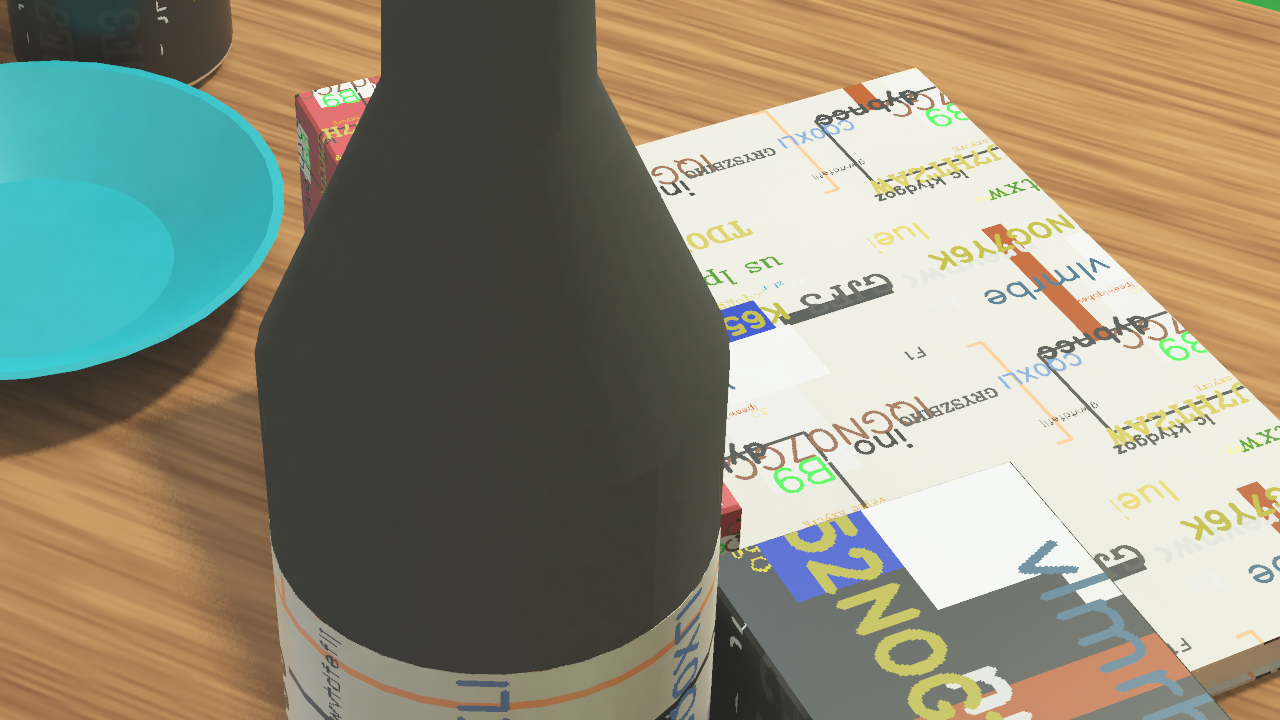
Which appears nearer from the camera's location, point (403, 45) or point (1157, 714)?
point (403, 45)

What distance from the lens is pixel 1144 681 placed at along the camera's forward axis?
0.462 metres

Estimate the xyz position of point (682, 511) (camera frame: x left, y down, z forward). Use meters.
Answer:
(-0.007, 0.024, 0.419)

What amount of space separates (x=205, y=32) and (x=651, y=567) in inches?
16.41

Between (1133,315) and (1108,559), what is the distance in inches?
3.74

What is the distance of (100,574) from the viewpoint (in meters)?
0.647

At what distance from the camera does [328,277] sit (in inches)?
15.78

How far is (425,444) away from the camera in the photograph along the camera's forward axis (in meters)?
0.396

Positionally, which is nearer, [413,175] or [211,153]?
[413,175]

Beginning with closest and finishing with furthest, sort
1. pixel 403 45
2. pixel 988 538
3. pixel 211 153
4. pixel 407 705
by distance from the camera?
pixel 403 45 < pixel 407 705 < pixel 988 538 < pixel 211 153

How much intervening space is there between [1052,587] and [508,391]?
0.435 ft

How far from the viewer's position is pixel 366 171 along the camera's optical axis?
393 mm

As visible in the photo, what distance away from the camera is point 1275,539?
648 mm

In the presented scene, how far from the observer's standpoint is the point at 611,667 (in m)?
0.428

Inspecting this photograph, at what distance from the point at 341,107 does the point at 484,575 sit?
0.259 metres

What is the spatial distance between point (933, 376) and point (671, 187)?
104 mm

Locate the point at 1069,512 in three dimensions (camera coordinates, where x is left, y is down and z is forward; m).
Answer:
(-0.105, 0.037, 0.653)

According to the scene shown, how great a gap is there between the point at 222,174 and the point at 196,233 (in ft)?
0.064

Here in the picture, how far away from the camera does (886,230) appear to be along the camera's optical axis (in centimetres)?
73.8

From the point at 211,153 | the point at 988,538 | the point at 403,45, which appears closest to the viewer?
the point at 403,45

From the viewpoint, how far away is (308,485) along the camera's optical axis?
0.411 m

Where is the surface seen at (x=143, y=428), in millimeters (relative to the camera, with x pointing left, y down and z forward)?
(128, 18, 688)
